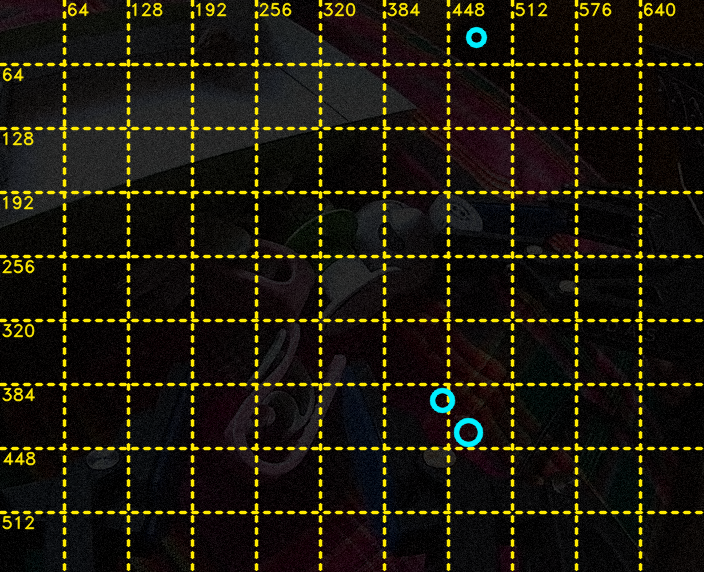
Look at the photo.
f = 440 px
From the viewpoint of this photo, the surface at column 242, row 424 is 10.6 cm away.
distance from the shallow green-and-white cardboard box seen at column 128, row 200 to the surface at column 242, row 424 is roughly 7.3 cm
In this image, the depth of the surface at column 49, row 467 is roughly 9.0 cm.
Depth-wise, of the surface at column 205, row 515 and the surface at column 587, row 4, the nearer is the surface at column 205, row 515.
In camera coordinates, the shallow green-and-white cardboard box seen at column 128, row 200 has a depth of 11.5 cm.
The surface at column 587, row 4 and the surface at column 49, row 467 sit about 115.7 cm from each other.
